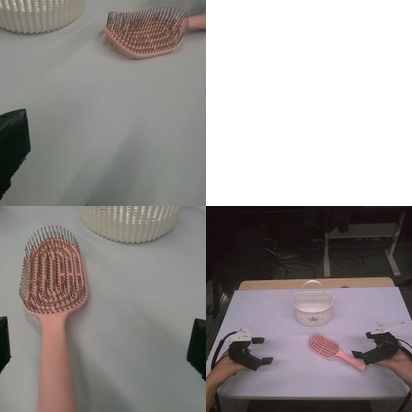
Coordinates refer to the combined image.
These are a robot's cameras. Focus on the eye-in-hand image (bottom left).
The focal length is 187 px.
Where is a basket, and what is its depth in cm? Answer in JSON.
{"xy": [129, 221], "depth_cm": 22.1}
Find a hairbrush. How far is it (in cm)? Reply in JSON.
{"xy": [54, 279], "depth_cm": 21.2}
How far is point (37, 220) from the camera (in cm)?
30.9
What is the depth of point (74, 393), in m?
0.138
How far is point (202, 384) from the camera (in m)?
0.149
